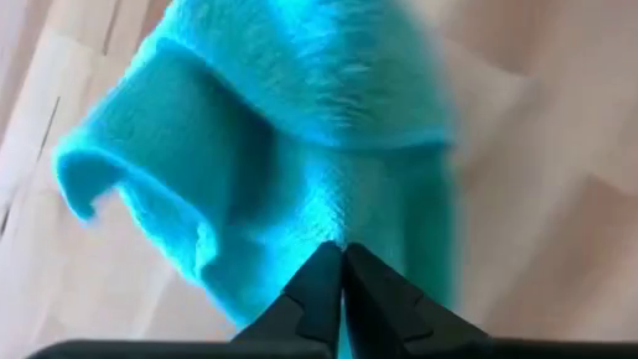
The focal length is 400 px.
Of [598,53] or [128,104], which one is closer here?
[128,104]

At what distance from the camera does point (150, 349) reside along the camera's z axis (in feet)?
0.110

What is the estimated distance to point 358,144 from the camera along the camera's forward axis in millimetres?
118

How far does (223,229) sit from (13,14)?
4.71 inches

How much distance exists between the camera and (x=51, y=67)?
0.156m

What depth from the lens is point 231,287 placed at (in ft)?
0.438

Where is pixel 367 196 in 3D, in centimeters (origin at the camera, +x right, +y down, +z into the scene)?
(1.4, 0.5, 11.8)

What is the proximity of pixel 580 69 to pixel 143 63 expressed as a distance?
0.526 ft

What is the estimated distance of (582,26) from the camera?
157 mm

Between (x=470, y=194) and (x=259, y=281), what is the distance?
0.311 ft

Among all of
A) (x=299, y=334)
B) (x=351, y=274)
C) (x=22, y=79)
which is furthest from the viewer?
(x=22, y=79)

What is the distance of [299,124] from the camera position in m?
0.116

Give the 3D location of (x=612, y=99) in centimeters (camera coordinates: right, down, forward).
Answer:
(11.7, -3.2, 16.2)

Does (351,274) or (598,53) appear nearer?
(351,274)

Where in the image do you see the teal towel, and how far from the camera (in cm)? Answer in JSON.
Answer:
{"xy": [335, 220], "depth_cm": 11.2}

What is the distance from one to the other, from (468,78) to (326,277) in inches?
4.50

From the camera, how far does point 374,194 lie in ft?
0.394

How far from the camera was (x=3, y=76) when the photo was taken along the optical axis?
0.156 meters
